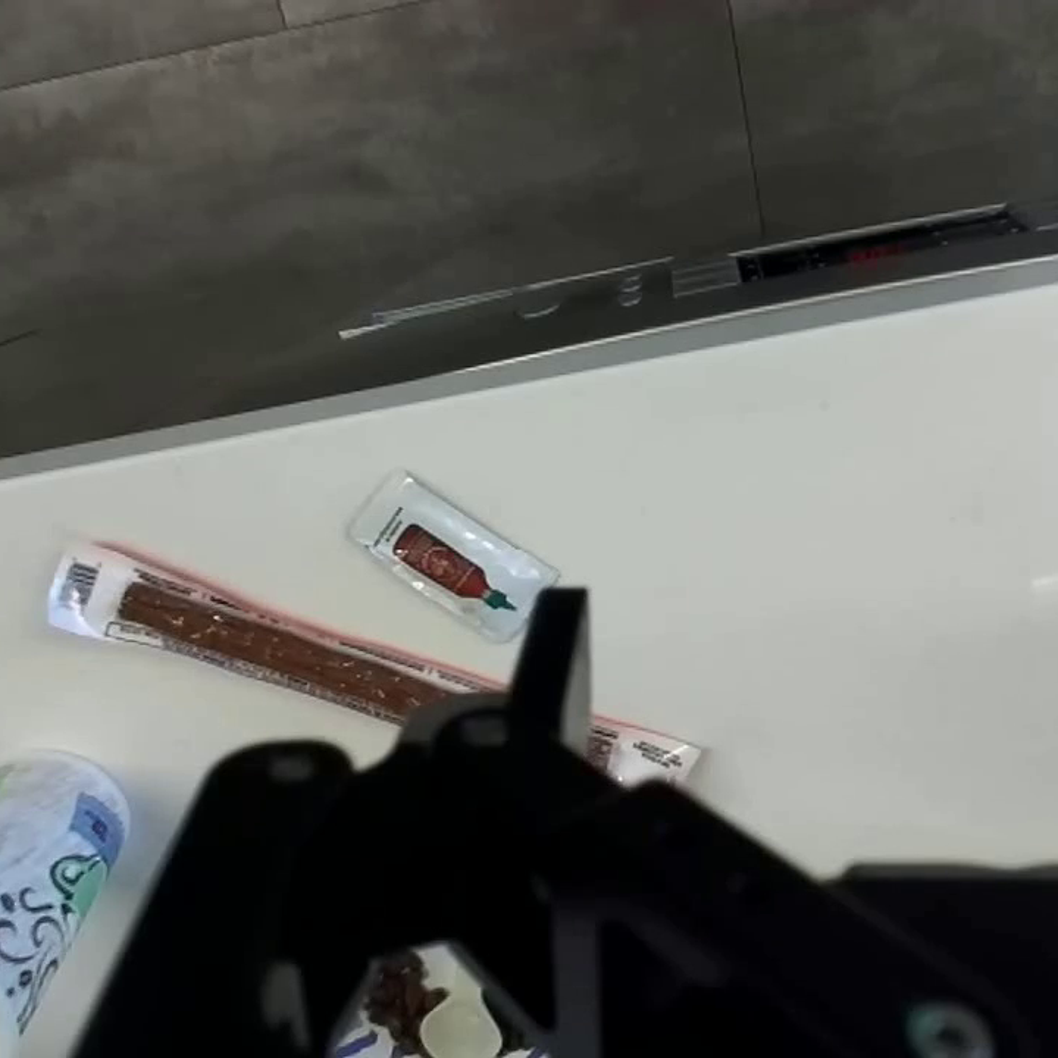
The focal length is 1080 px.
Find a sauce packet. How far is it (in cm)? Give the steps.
Pixel: (426, 541)
Endpoints: (425, 594), (475, 520)
Apparent size = sqrt((475 - 425)**2 + (594 - 520)**2) = 89 px
True size ~ 3.6 cm
Distance = focal length * true size / apparent size = 1080 * 3.6 / 89 = 43.7 cm
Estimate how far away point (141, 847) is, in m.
0.461
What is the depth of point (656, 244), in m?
1.196
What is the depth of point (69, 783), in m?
0.430
